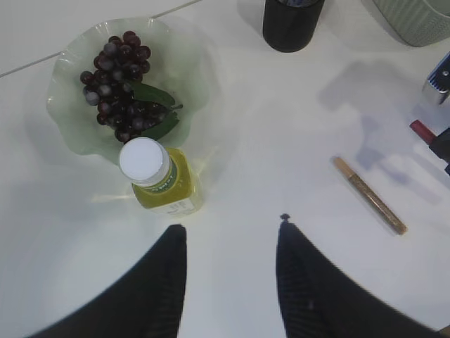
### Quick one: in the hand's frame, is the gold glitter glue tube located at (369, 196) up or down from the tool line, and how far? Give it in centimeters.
14.5 centimeters down

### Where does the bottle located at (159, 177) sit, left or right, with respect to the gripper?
left

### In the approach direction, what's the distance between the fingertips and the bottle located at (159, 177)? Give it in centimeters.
about 17.2 centimeters

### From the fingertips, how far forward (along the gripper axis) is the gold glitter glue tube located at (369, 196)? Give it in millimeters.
about 320 millimeters

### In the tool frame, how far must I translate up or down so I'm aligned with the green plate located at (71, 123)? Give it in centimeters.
5.5 centimeters down

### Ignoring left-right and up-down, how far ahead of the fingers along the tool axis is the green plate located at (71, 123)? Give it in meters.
about 0.358 meters

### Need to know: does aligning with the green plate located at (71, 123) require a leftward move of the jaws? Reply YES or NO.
YES

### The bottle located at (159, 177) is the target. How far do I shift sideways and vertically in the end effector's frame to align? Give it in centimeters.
6.1 centimeters to the left, then 5.1 centimeters down

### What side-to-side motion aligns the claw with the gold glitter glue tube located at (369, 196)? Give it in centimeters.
19.1 centimeters to the right

